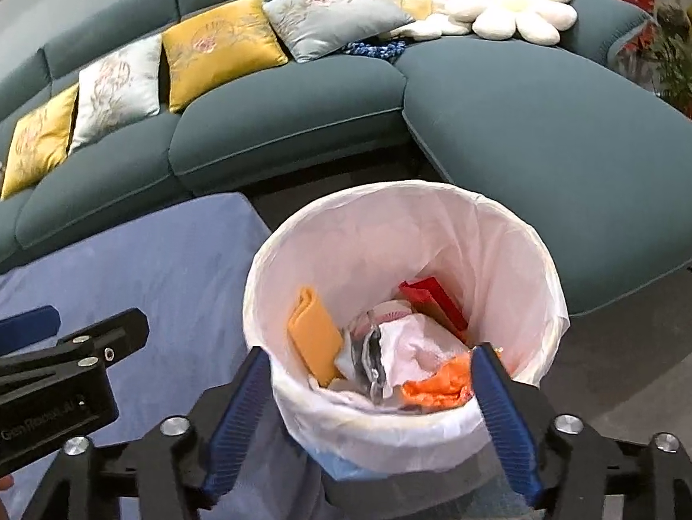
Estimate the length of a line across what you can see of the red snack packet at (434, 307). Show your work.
Actual span ~ 8.6 cm
Edges: (415, 281), (459, 339)
Span in the image = sqrt((459 - 415)**2 + (339 - 281)**2) = 73 px
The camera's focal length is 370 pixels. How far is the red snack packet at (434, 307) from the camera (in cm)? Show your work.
Depth = focal length * actual span / span in the image = 370 * 8.6 / 73 = 43.6 cm
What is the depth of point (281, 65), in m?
1.060
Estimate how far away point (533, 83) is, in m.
0.778
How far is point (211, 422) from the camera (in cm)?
7.9
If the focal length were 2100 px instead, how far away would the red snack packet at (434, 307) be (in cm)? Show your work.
Depth = focal length * actual span / span in the image = 2100 * 8.6 / 73 = 247.4 cm
